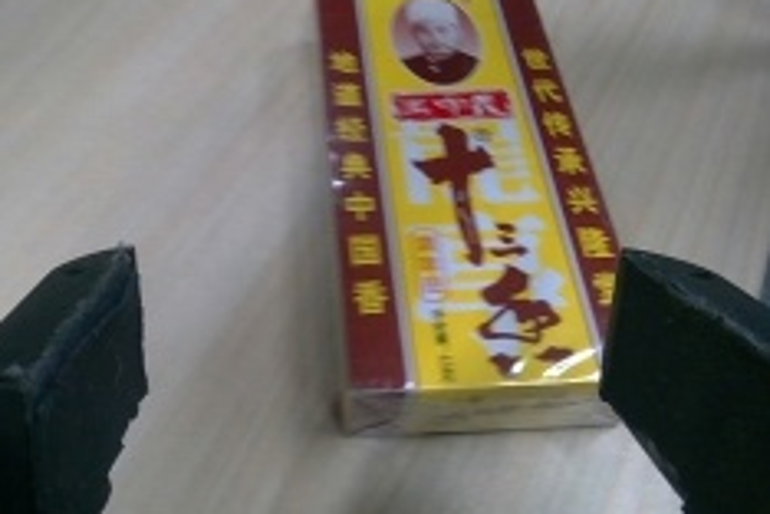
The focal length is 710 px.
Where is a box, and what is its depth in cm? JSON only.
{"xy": [475, 228], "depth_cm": 14.6}
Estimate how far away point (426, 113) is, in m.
0.163
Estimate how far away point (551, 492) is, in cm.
14.1
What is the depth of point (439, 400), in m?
0.130
